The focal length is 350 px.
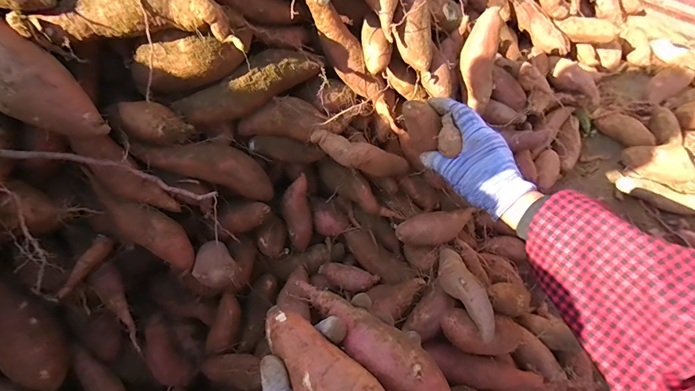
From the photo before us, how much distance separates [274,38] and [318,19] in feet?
0.198

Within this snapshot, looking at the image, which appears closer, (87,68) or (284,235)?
(87,68)

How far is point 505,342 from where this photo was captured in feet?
1.239

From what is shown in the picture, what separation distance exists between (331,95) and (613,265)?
37.0 centimetres

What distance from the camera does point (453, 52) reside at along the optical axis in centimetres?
52.4

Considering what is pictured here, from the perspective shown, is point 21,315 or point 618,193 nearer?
point 21,315

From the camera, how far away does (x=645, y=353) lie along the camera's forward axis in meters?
0.279

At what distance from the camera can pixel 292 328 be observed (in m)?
0.277

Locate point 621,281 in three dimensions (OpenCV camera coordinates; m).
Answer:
(0.220, 0.069, 0.284)

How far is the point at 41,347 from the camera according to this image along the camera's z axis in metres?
0.382

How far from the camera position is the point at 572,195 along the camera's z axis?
327mm

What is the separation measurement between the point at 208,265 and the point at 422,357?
0.834ft

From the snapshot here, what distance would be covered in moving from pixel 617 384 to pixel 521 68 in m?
0.426

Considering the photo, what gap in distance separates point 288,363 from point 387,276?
0.765 ft

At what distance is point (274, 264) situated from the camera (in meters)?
0.508

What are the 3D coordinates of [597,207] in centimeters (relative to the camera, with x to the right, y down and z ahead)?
(21.7, 1.1, 30.8)

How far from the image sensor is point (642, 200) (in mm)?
557

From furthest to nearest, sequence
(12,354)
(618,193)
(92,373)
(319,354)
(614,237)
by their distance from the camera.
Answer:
(618,193)
(92,373)
(12,354)
(614,237)
(319,354)

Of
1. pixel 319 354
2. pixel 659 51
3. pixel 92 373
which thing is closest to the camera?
pixel 319 354

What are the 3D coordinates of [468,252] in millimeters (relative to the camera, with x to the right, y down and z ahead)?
(158, 75, 463)

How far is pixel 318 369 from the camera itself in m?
0.257

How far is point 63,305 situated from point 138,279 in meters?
0.078

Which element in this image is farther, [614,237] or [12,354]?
[12,354]
